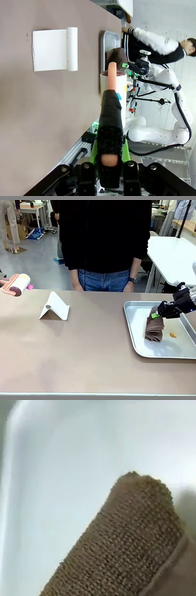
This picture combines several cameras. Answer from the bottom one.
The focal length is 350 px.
Of the cloth at 121,571 and the spot at 123,470, nearest the camera position is the cloth at 121,571.
Along the depth axis, the spot at 37,504 lies beyond the spot at 192,474 by 6.9 cm.
Seen from the camera, of the spot at 157,492 and the spot at 177,421 the further one is the spot at 177,421.
Seen from the camera, the spot at 108,467 lies at a depth of 21.8 cm.
